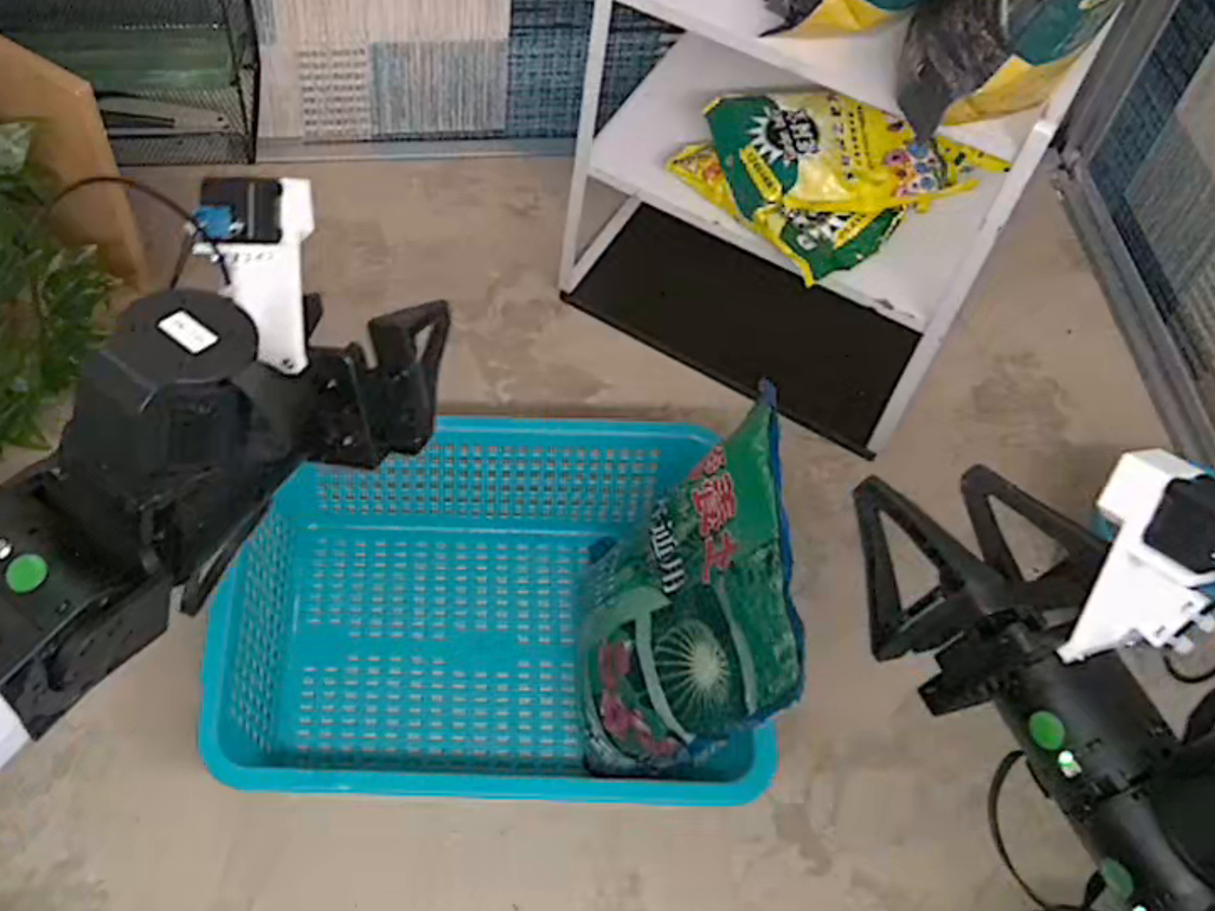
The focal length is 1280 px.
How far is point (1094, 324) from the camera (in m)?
1.10
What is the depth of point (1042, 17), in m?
0.65
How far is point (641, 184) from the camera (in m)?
0.97
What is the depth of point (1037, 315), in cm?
110.2
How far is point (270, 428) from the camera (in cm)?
57.7
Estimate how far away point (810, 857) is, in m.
0.83
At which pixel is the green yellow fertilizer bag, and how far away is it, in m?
(825, 181), 0.898 m
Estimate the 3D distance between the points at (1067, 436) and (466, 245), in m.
0.52
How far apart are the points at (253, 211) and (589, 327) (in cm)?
56.8
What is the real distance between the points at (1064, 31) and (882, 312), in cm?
28.6
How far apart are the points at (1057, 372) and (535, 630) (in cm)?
49.7
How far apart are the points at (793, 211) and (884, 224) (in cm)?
6.4
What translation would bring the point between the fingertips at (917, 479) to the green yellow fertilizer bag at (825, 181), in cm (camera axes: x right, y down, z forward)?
4.2, -16.4, 27.6
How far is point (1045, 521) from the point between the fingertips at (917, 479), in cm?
6.1
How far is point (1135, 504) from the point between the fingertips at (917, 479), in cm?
11.1
